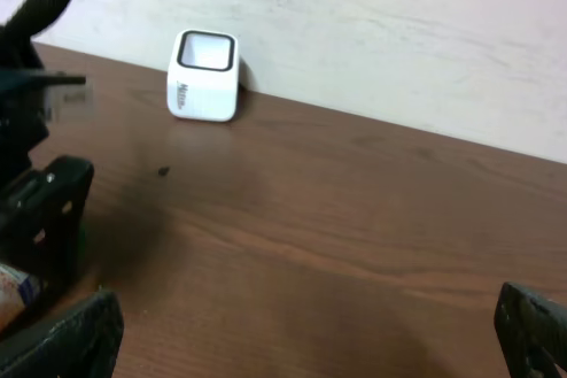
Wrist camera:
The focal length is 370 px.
how wide would u say the small white rounded barcode scanner is
[A] 0.8 cm
[B] 3.9 cm
[C] 1.8 cm
[D] 8.6 cm
=> D
